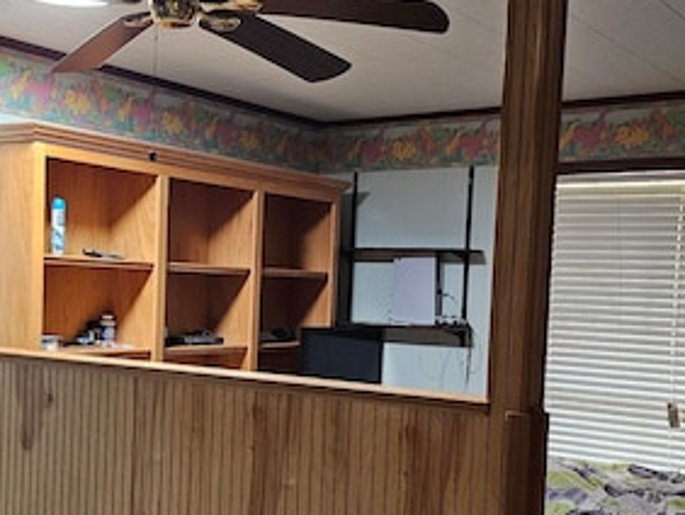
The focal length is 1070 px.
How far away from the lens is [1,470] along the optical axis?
10.8 ft

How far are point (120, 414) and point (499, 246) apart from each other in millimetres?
1255

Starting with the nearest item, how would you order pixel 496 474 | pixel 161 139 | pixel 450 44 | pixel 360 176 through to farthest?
pixel 496 474
pixel 450 44
pixel 161 139
pixel 360 176

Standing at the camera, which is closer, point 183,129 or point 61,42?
point 61,42

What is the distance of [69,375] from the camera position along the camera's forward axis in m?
3.12

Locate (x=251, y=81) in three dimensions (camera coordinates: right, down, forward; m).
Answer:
(-0.41, -0.78, 4.87)

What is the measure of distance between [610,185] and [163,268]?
7.04ft

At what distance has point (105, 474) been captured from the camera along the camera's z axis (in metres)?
3.02

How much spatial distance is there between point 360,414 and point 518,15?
0.95 meters

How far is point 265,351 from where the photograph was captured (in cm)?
532

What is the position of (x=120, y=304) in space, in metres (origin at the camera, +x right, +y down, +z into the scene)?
(-0.96, 0.20, 4.56)

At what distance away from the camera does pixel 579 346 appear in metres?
5.23

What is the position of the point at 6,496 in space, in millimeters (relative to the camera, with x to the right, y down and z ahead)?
(-1066, 756, 3271)

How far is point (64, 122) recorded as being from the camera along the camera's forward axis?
14.5 ft

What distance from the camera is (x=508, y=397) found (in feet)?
7.62

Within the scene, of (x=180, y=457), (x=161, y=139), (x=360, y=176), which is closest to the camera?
(x=180, y=457)

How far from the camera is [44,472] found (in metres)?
3.17

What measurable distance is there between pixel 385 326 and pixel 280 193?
96 cm

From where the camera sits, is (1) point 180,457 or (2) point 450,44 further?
(2) point 450,44

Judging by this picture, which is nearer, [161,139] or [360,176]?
[161,139]

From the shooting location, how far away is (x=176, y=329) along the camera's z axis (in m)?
5.04

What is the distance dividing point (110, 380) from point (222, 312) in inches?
83.2

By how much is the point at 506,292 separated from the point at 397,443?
45 centimetres
